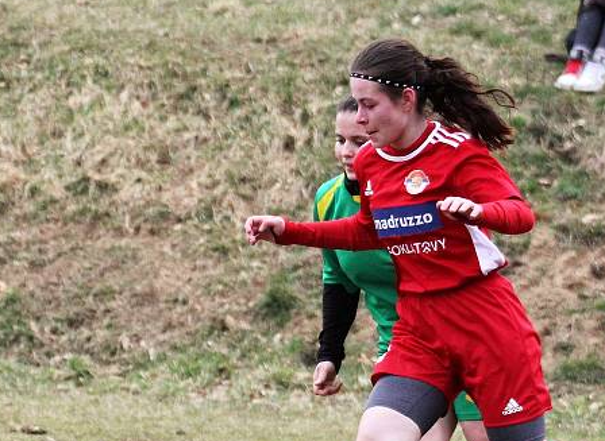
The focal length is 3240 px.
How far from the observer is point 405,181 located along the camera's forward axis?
1102cm

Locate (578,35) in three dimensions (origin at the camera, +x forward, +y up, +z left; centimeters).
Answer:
(2952, 168, -251)

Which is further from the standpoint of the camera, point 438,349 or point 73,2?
point 73,2

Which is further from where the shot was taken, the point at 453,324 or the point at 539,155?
the point at 539,155

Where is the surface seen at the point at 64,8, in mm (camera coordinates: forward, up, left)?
(35486, 2322, 2611)

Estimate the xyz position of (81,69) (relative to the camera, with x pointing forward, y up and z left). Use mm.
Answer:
(32883, 1535, 2242)

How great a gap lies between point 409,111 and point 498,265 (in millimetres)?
610

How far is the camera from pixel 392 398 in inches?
434

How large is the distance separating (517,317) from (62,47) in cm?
2308

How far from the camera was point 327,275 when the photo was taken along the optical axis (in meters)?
13.1

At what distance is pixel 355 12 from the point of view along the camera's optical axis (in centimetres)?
3436

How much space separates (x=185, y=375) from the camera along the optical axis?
84.1 feet

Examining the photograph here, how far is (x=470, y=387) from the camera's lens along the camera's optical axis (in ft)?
36.1

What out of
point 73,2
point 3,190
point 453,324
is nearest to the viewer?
point 453,324

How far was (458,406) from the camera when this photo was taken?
39.3ft

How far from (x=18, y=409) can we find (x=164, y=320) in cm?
376

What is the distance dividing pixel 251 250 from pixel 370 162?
55.7 feet

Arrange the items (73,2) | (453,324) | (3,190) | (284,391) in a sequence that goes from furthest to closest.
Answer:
(73,2), (3,190), (284,391), (453,324)

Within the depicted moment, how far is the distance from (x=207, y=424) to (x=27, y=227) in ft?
22.3

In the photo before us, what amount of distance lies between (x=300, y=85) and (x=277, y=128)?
1013 millimetres

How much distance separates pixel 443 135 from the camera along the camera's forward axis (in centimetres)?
1108

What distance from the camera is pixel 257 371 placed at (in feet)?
83.8

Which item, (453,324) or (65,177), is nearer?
(453,324)
